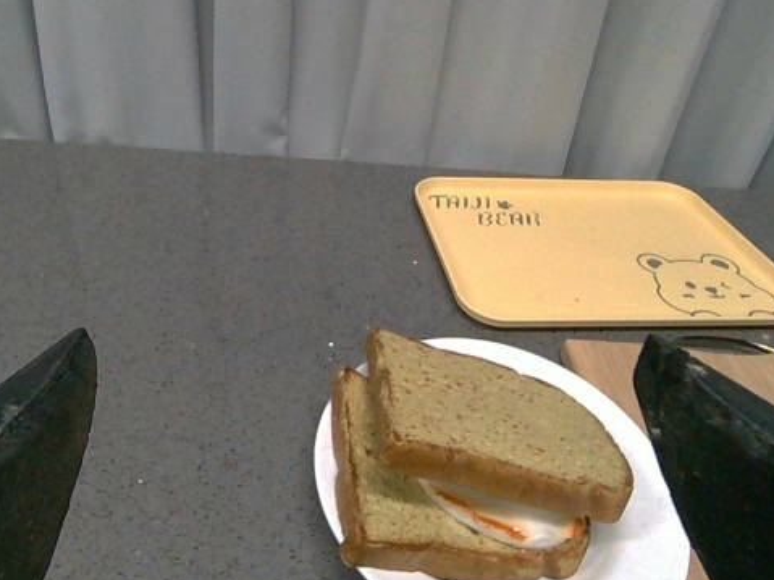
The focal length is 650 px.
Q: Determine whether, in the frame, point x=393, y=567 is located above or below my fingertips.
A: below
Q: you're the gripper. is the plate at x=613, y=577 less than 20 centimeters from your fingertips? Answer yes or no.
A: no
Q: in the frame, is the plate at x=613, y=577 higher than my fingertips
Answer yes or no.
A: no
